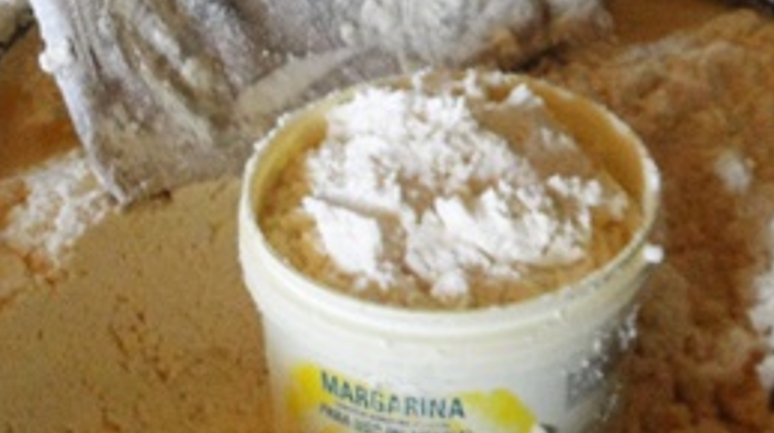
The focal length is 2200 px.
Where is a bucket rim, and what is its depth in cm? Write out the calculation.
Pixel: (449, 318)
Edge pixels: (237, 222), (655, 231)
Apparent size = sqrt((655 - 237)^2 + (231 - 222)^2) = 418 px
Real size: about 27.9 cm
Depth = focal length * real size / apparent size = 2200 * 27.9 / 418 = 146.8 cm
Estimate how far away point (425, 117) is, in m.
1.60
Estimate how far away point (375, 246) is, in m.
1.48
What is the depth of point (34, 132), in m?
2.00
